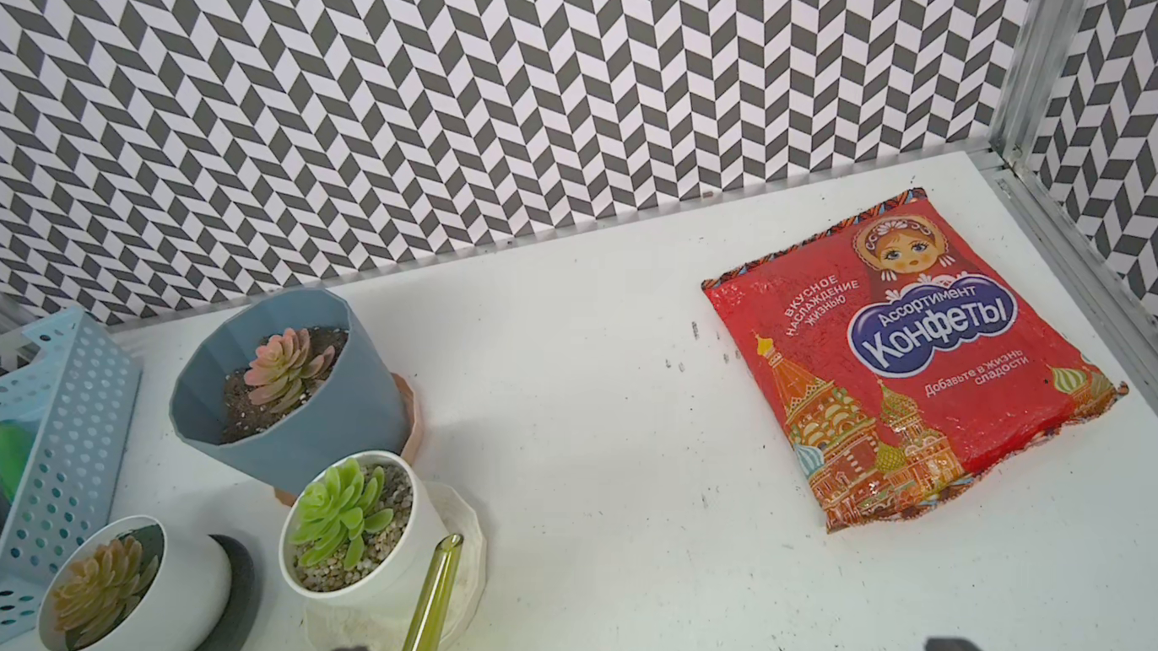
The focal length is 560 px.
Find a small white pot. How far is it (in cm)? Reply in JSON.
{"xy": [154, 611], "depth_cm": 39.4}
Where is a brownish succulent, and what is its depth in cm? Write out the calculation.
Location: (98, 591)
Edges: (78, 561), (125, 616)
Apparent size = √((125 - 78)² + (616 - 561)²) = 72 px
True size ≈ 5.0 cm
Distance from the camera = focal length · true size / apparent size = 560 · 5.0 / 72 = 38.9 cm
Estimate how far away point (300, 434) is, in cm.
40.0
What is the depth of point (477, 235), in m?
0.661
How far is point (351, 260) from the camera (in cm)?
67.6
